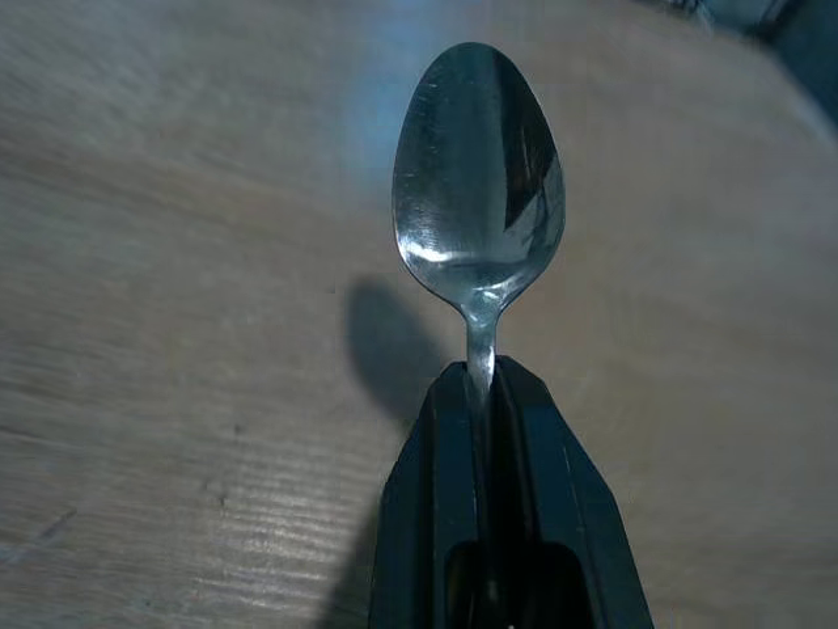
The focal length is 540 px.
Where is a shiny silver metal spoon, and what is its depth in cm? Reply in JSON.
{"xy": [478, 189], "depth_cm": 11.6}
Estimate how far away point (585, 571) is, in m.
0.060
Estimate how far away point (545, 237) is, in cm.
11.3
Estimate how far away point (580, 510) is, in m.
0.069
